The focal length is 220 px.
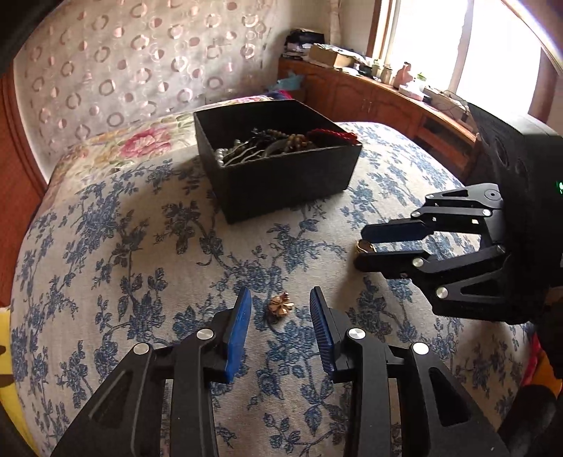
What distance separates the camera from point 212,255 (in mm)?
156

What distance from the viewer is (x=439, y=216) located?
133mm

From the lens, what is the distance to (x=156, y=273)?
0.141 m

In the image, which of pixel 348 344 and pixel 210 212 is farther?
pixel 210 212

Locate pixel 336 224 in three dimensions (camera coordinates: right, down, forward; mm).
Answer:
(48, -13, 186)

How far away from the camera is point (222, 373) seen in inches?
2.44

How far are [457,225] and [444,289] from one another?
67 mm

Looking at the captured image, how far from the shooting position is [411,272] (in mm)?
120

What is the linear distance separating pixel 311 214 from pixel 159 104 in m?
1.983

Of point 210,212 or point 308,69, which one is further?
point 308,69

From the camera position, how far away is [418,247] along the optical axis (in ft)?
0.590

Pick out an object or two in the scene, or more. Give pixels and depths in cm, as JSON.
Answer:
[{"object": "coppery flower-shaped trinket", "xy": [280, 305], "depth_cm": 13.4}, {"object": "floral bedspread", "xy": [106, 246], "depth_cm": 14.9}]

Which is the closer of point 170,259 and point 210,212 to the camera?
point 170,259

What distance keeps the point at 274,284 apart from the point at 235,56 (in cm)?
210.9

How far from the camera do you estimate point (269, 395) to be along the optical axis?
0.336 ft

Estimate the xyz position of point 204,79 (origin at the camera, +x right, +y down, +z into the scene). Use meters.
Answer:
(-0.676, -1.417, 1.442)

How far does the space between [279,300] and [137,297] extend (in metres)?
0.104

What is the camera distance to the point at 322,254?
16.6 cm
